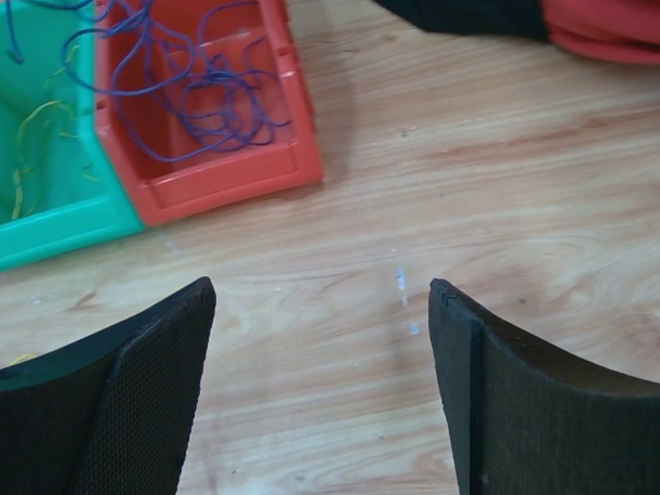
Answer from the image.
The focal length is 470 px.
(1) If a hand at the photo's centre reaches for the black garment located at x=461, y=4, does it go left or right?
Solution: right
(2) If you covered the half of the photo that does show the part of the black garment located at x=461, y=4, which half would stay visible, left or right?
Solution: left
